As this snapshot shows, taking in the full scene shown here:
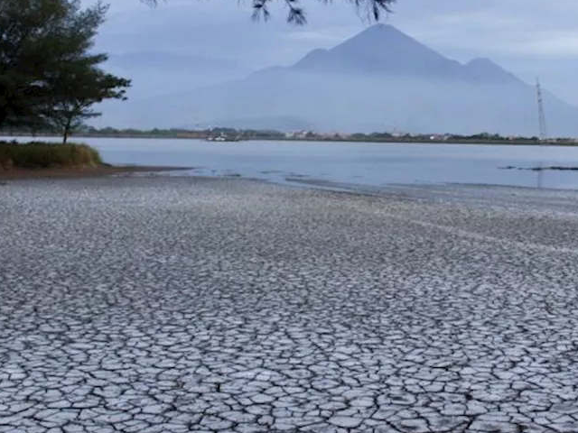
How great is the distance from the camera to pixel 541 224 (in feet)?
49.4

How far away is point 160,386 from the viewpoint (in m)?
4.75

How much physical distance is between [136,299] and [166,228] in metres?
6.40

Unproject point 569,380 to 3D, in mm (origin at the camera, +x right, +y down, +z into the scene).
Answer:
(1496, 878, 4689)

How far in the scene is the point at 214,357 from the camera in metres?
5.40

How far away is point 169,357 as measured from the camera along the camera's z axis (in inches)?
213

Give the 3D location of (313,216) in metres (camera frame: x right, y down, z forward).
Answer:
(0.46, -0.01, 16.54)

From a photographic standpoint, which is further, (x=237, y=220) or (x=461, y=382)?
(x=237, y=220)

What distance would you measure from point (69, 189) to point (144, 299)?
57.9 feet

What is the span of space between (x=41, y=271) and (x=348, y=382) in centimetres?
522

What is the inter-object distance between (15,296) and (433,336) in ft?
12.1

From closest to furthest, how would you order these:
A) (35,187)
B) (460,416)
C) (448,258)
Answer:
(460,416) < (448,258) < (35,187)

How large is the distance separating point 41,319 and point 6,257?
3.93 meters

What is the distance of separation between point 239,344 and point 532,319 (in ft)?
7.20

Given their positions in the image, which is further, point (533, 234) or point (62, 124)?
point (62, 124)

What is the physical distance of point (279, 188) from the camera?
87.0 ft

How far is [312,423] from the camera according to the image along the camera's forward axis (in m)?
4.05

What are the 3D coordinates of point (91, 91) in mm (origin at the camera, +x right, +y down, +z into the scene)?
(-7573, -4846, 36100)

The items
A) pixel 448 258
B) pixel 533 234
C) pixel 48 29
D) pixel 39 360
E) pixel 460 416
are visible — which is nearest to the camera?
pixel 460 416

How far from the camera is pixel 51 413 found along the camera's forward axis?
14.1 feet

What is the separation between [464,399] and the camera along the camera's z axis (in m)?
4.37

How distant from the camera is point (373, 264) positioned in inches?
383

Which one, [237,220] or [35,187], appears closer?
[237,220]
